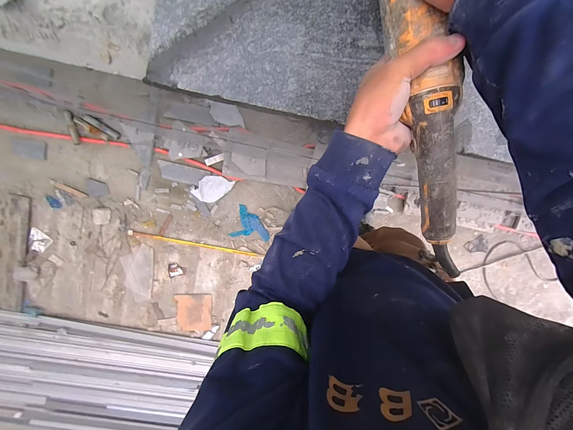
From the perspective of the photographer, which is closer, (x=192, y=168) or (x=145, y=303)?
(x=192, y=168)

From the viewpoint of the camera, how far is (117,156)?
1.34 metres

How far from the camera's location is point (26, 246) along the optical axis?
1.32 m

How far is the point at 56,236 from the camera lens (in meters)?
1.40

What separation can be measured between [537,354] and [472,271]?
5.743ft

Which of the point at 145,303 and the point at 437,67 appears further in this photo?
the point at 145,303

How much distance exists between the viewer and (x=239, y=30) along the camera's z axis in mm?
304

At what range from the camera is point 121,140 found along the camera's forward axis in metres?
1.30

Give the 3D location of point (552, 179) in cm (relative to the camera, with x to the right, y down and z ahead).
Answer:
(19.0, -2.5, 18.5)

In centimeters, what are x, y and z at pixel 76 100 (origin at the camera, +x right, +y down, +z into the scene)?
(-98.9, -54.0, 122.5)

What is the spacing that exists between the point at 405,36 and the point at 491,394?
11.55 inches

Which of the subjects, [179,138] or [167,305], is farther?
[167,305]

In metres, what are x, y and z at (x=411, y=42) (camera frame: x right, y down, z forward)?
(0.112, -0.154, 0.233)

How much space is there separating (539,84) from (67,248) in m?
1.84

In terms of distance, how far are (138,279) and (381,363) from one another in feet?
5.24

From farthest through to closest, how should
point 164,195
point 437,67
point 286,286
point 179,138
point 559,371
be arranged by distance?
point 164,195
point 179,138
point 286,286
point 437,67
point 559,371

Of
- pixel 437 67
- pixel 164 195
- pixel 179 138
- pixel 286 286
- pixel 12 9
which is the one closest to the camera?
pixel 437 67

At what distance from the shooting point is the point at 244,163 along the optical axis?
1.35 metres

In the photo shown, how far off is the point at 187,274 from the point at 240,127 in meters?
0.89

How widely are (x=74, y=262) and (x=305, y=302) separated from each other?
1651mm

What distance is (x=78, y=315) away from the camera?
149.9cm

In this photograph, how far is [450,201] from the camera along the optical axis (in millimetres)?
254

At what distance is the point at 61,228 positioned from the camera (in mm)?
1391
